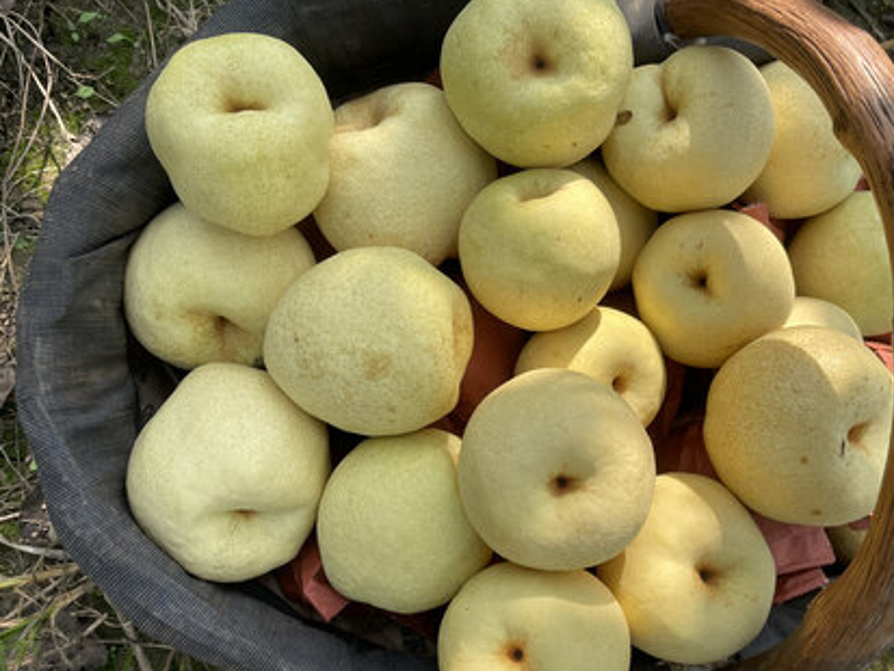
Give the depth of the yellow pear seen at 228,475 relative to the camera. 51.0 cm
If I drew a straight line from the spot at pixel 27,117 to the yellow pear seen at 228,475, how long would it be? 30.2 cm
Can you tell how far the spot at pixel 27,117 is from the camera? 67.9 cm
